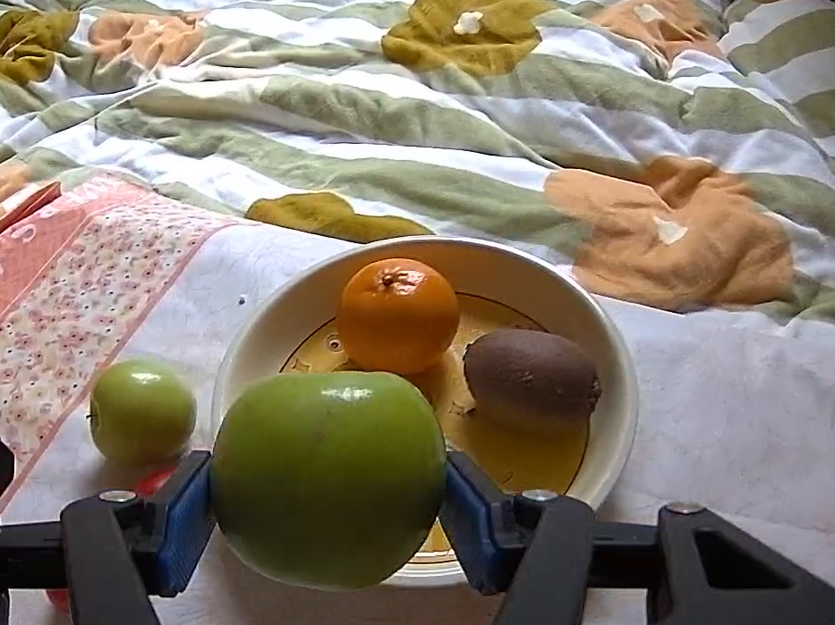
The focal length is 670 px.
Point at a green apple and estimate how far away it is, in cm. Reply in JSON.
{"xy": [330, 469], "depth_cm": 11.4}
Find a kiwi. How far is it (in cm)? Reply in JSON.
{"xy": [529, 381], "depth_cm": 28.4}
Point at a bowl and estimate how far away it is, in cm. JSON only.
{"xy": [499, 284], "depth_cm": 35.7}
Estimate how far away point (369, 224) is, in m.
0.704
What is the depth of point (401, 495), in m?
0.116
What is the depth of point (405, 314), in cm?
31.1
